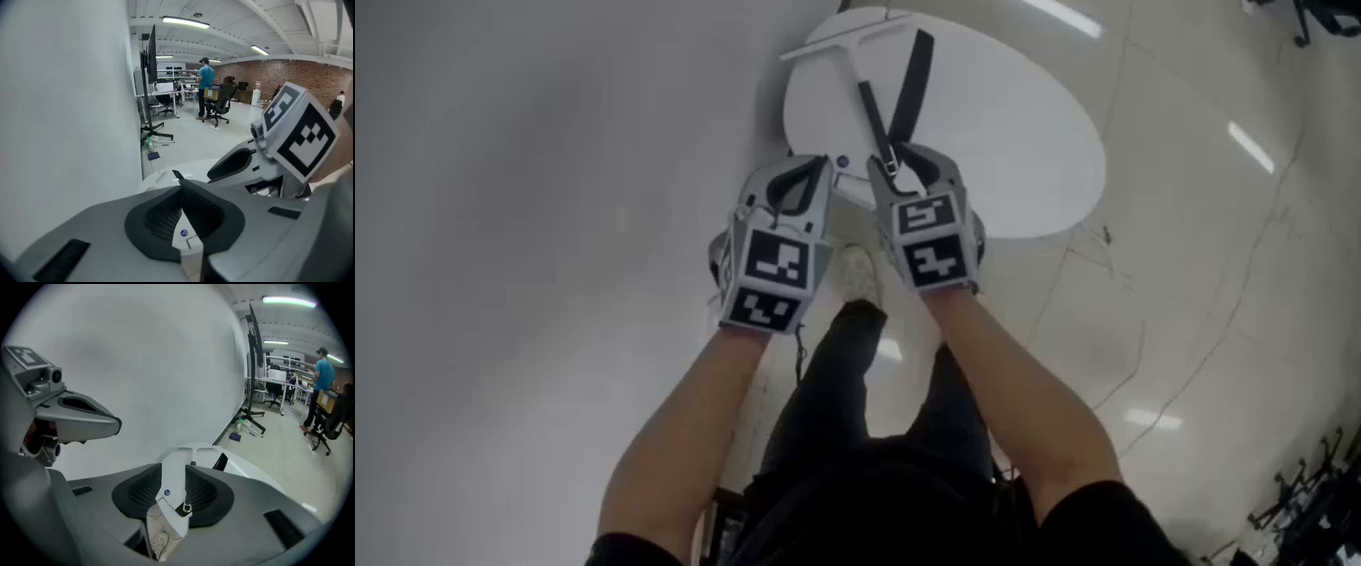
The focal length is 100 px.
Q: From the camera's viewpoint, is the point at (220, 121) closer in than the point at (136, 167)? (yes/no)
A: no
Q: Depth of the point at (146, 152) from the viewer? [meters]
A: 1.47 metres
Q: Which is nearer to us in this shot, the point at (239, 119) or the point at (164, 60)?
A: the point at (239, 119)
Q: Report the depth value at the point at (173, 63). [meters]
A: 4.25 metres
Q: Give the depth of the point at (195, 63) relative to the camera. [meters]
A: 4.34 metres
